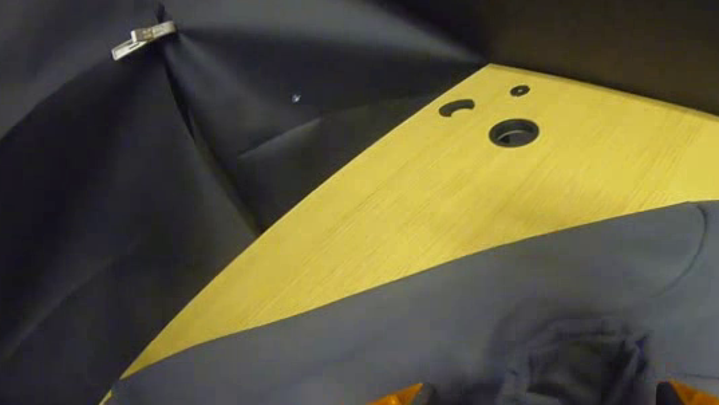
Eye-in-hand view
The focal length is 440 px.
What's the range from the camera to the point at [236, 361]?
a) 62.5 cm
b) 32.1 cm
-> b
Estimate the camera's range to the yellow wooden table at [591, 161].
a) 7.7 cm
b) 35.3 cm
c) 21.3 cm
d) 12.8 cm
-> b
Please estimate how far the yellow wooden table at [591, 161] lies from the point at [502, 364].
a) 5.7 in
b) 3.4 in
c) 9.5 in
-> c
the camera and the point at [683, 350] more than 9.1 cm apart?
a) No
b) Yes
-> b
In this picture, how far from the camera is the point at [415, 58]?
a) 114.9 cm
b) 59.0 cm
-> b
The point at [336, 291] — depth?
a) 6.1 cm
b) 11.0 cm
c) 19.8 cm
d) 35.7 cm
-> d
